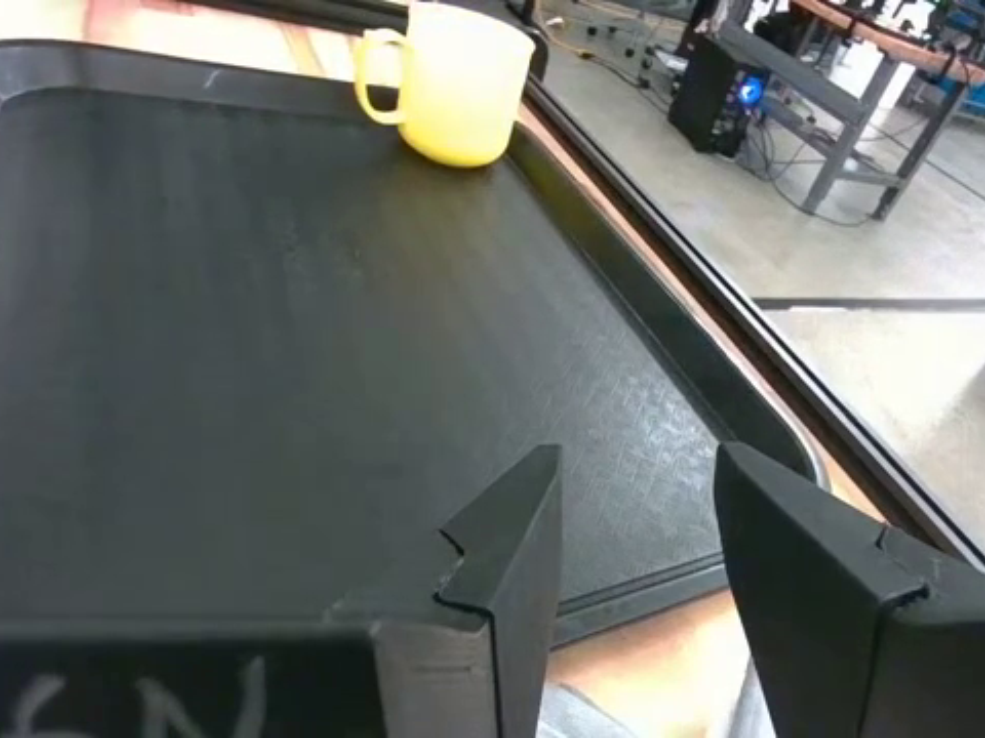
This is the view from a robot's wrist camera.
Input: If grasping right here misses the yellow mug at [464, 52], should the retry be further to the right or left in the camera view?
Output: left
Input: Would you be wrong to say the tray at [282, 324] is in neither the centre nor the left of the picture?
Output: yes
